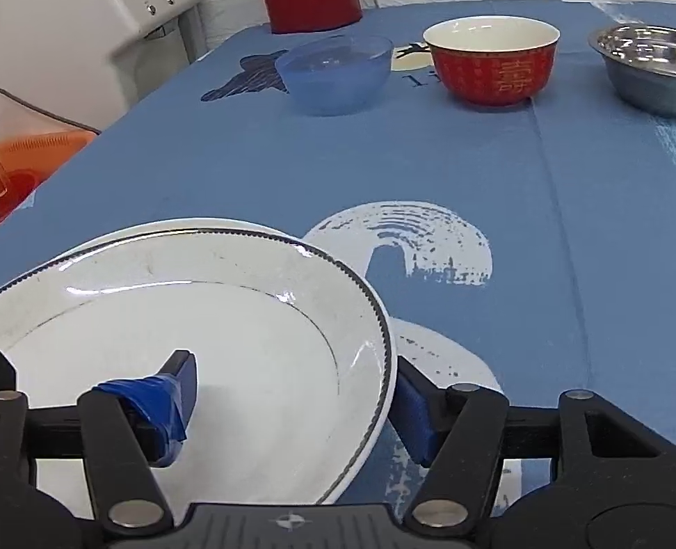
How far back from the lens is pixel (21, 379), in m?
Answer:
Pixel (21, 379) sits about 0.165m away.
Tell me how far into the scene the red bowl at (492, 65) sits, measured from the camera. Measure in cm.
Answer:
Roughly 33.4cm.
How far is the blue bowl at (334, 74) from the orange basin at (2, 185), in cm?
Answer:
About 59.5cm, straight-line.
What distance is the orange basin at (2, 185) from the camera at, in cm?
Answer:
Approximately 67.6cm.
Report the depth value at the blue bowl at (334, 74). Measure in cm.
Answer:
Roughly 38.0cm from the viewpoint.
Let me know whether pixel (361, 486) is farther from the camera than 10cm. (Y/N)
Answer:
Y.
